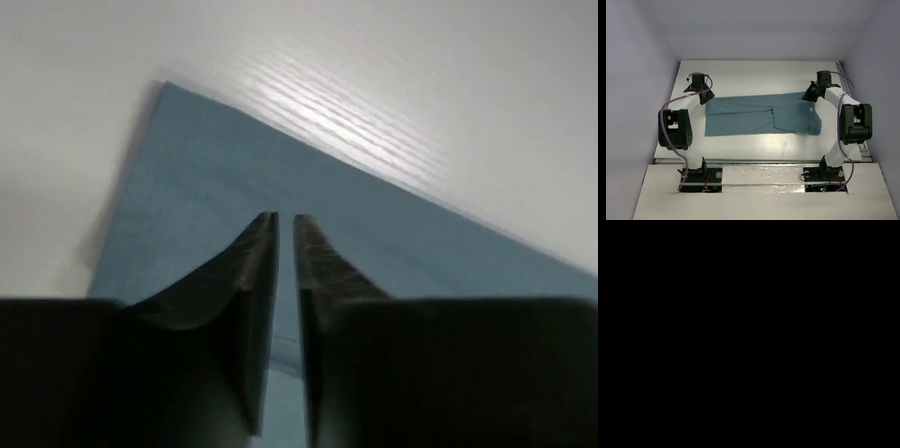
Q1. Would the cloth @ x=203, y=177 remain out ahead of the end effector after it moves 5cm forward?
A1. Yes.

Q2. With respect to the gripper, is the cloth @ x=203, y=177 located on the left or on the right?
A2. left

